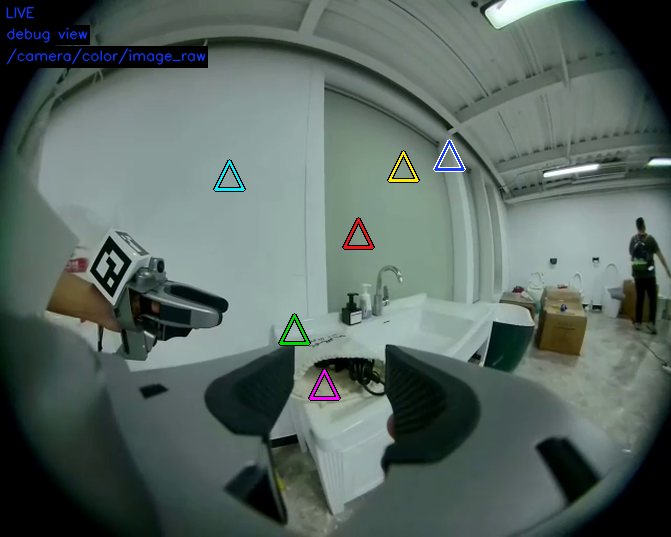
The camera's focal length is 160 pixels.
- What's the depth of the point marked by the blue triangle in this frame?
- 149.1 cm
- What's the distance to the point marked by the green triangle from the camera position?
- 61.9 cm
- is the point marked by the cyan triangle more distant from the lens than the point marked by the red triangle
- No
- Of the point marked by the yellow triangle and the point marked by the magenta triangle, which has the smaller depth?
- The point marked by the magenta triangle
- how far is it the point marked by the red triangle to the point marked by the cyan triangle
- 76.6 cm
